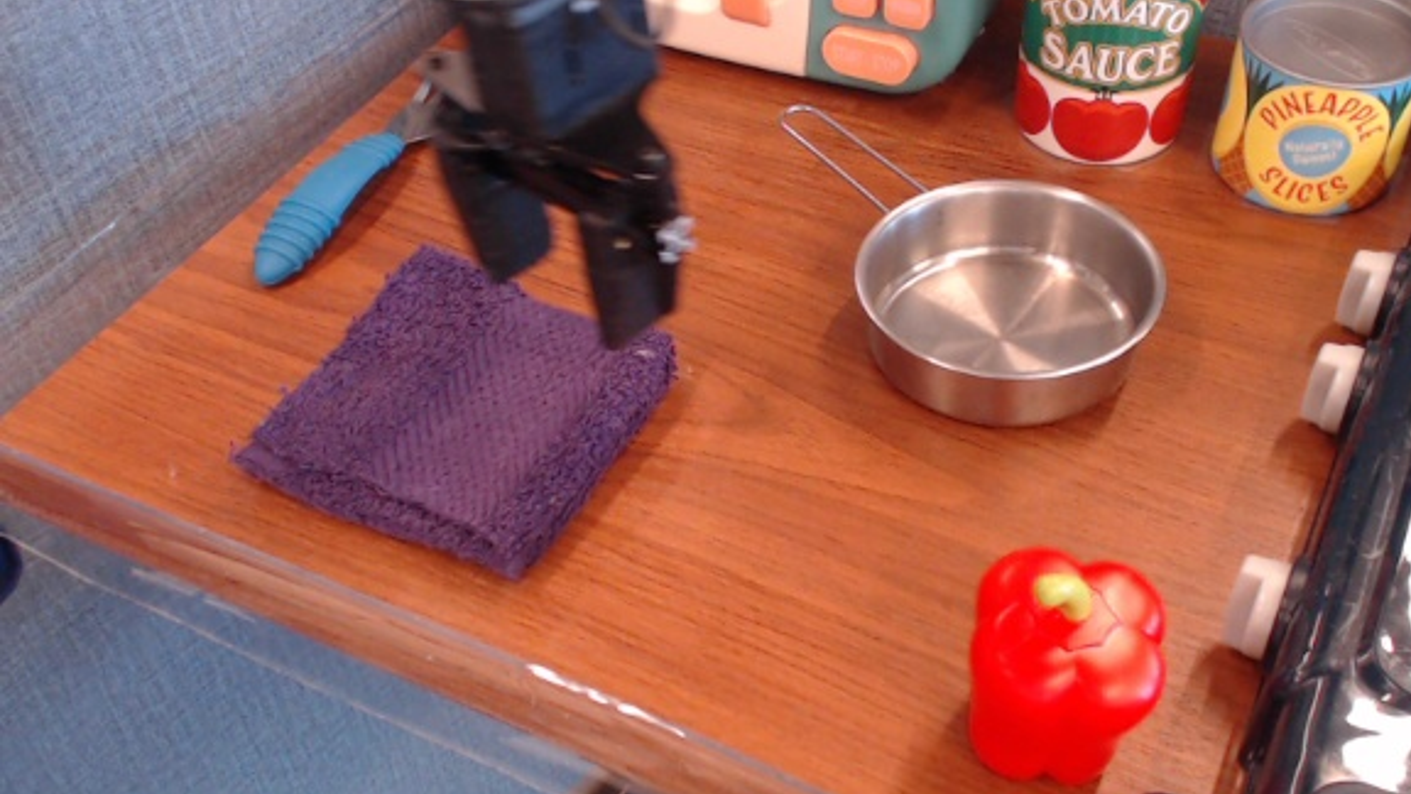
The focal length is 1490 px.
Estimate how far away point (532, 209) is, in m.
0.464
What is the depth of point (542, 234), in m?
0.472
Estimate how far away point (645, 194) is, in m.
0.399
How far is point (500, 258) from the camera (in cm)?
46.3
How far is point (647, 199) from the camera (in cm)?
39.5
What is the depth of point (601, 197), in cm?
40.0
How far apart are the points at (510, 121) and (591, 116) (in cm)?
2.2
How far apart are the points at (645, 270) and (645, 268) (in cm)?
0.1
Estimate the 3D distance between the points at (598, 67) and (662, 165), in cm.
4.1
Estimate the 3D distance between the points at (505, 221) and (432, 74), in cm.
5.1
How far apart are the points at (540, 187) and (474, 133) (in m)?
0.030
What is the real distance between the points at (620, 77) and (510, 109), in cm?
3.2
